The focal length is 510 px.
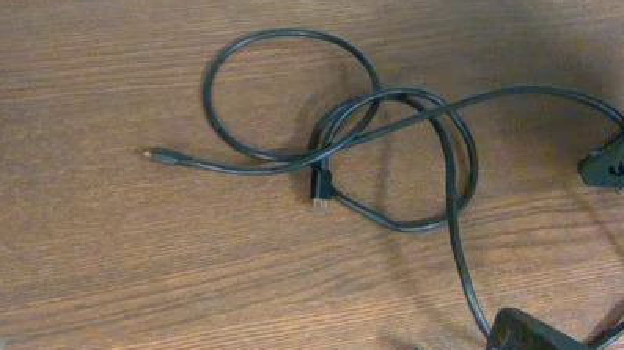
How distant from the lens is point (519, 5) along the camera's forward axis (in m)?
0.453

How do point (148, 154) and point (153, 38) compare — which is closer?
point (148, 154)

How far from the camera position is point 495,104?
412 millimetres

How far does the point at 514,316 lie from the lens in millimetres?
96

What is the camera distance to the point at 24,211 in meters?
0.326

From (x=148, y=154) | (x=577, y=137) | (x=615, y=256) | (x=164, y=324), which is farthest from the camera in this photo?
(x=577, y=137)

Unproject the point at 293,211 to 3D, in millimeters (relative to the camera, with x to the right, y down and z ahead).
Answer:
(-14, 25, 356)

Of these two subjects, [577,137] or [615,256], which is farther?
[577,137]

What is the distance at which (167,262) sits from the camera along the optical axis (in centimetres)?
32.9

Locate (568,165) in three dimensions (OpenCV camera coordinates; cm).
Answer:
(18.8, -0.8, 40.2)

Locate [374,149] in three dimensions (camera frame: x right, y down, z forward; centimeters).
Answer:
(4.5, -1.9, 38.3)

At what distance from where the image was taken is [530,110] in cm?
41.5

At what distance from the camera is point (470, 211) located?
1.235 ft

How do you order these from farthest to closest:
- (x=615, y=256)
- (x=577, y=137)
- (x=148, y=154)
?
1. (x=577, y=137)
2. (x=615, y=256)
3. (x=148, y=154)

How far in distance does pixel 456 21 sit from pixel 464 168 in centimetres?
13.4

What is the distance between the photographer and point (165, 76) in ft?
1.242

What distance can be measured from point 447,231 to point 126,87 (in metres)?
0.255

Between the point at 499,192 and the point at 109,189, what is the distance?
0.277 m

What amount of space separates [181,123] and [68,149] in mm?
83

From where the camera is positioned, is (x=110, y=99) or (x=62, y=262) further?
(x=110, y=99)

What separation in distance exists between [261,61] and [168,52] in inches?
2.88

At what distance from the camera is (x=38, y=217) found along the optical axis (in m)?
0.326

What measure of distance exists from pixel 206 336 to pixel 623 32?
42.0 cm
